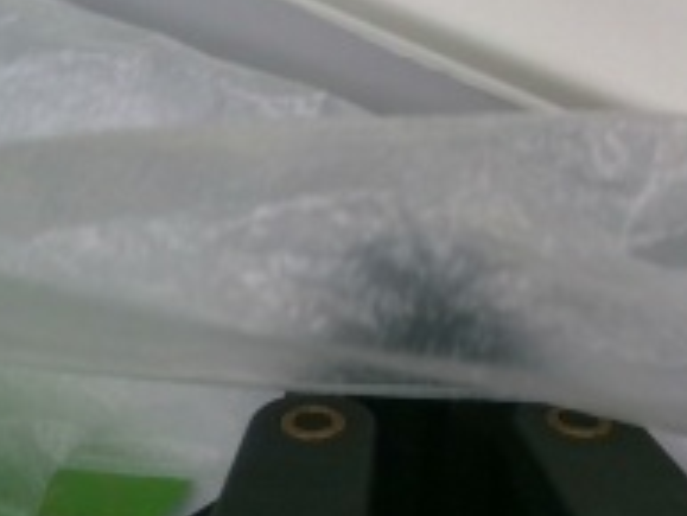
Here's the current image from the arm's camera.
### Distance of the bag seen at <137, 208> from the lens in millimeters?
110 millimeters.

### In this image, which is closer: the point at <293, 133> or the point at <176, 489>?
The point at <176, 489>.

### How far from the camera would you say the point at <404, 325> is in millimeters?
95 millimeters.

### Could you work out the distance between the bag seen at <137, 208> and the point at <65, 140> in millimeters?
20 millimeters.

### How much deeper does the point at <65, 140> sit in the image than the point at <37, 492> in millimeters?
27 millimeters.

